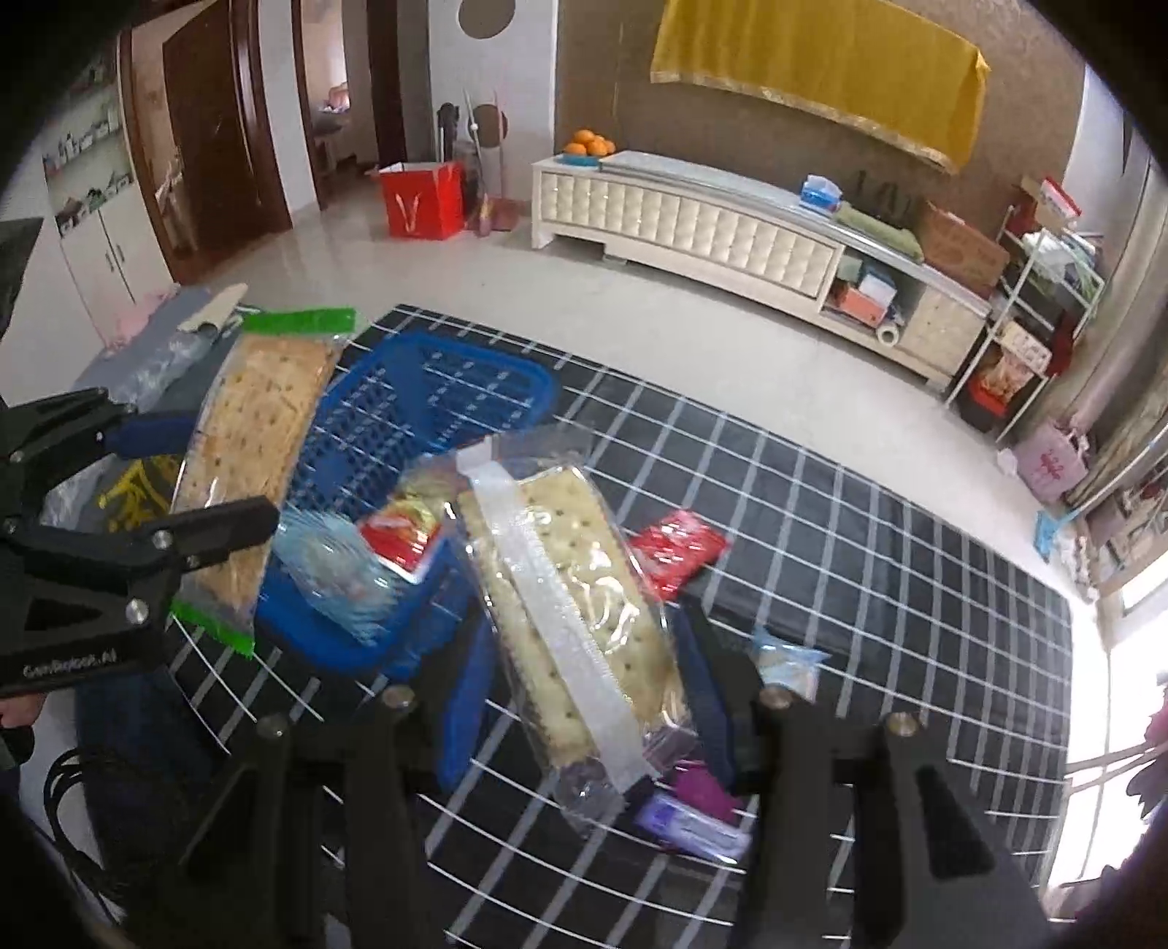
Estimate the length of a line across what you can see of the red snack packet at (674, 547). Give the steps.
Actual size ≈ 5.6 cm
Opposite edges: (653, 524), (696, 571)
Size in the image = √((696 - 653)² + (571 - 524)²) = 64 px
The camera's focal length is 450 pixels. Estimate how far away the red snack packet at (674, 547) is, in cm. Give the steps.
Distance from the camera = focal length · actual size / size in the image = 450 · 5.6 / 64 = 39.4 cm
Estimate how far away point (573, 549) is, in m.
0.112
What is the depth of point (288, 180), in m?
1.730
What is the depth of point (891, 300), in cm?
114.4
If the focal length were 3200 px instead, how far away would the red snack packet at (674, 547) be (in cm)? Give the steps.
Distance from the camera = focal length · actual size / size in the image = 3200 · 5.6 / 64 = 280.0 cm
